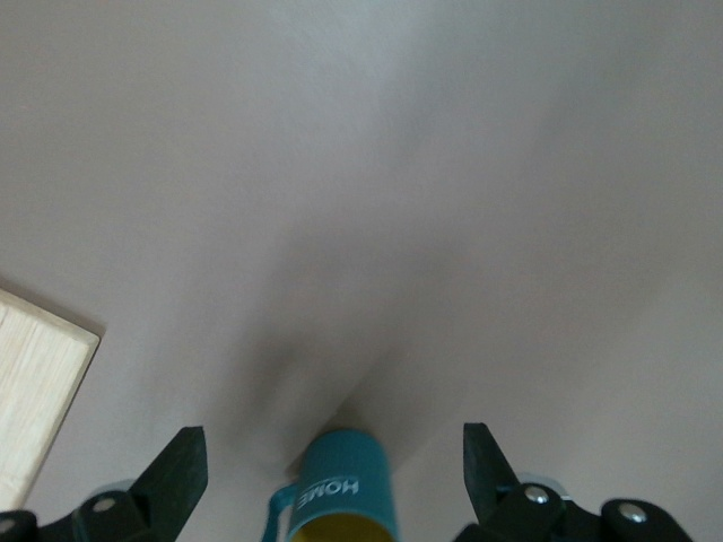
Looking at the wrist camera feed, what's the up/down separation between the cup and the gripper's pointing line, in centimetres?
10.1 cm down
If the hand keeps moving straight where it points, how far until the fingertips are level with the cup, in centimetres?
11.0 cm
